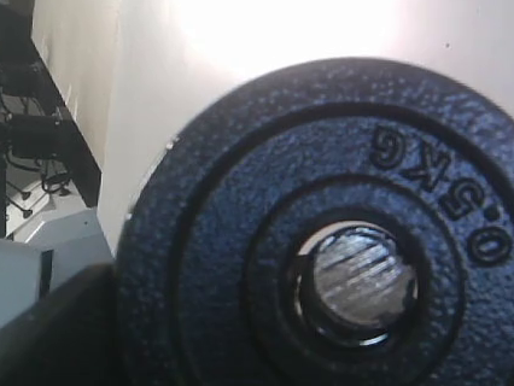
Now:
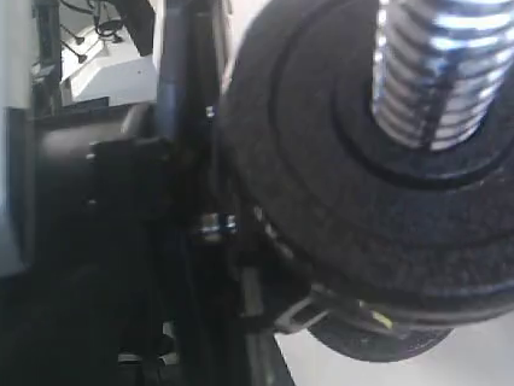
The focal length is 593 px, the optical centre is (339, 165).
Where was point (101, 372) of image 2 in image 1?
on the gripper
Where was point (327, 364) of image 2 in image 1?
out of view
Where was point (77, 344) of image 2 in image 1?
on the gripper
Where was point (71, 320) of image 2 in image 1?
on the gripper
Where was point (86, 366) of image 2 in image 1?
on the gripper
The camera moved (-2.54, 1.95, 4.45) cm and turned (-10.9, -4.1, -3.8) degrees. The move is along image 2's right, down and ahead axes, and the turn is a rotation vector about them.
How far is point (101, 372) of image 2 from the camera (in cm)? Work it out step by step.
In image 1: it moves with the camera, so can't triangulate
Depth ≈ 9.5 cm
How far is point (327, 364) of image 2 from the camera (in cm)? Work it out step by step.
In image 1: out of view, so can't triangulate
Depth ≈ 44.6 cm
